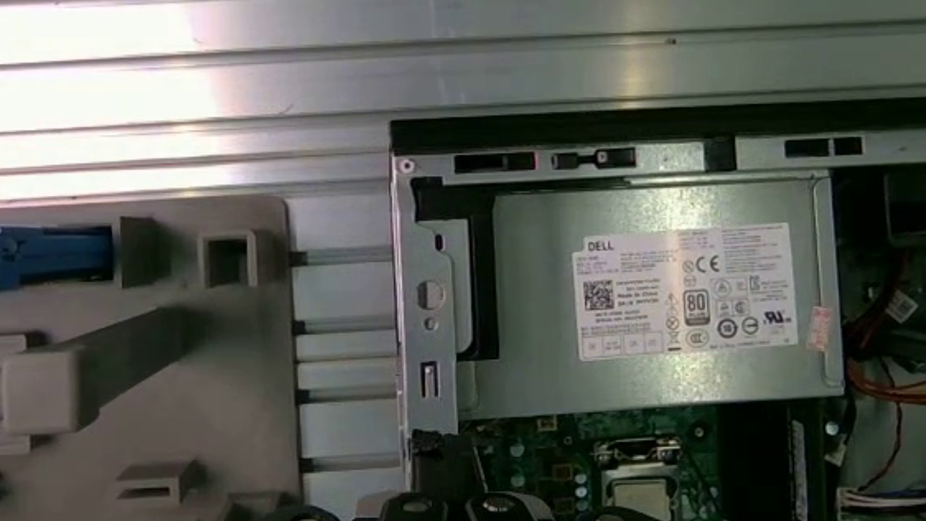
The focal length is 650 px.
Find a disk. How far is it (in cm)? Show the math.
Location: (20, 259)
Endpoints: (19, 226), (22, 286)
Apparent span = √((22 - 19)² + (286 - 226)²) = 60 px
Physical span ≈ 2.4 cm
Distance from the camera = focal length · physical span / apparent span = 650 · 2.4 / 60 = 26.0 cm
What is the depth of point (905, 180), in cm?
22.8
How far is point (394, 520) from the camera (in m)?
0.104
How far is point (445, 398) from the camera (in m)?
0.207
